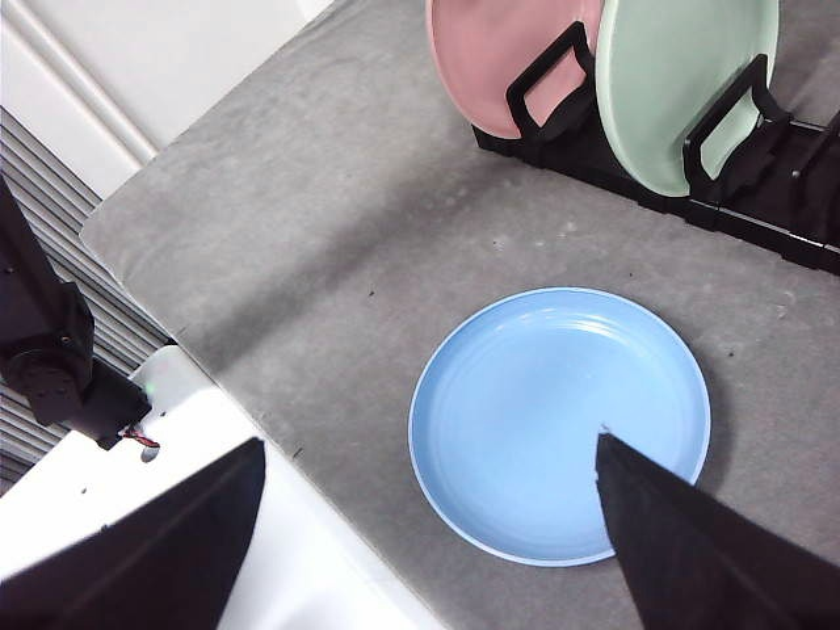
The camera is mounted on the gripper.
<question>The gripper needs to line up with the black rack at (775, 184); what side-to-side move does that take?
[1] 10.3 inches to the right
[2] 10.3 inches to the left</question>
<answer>[1]</answer>
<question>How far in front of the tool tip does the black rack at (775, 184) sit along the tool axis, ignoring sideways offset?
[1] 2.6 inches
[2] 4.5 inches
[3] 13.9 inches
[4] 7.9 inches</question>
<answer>[3]</answer>
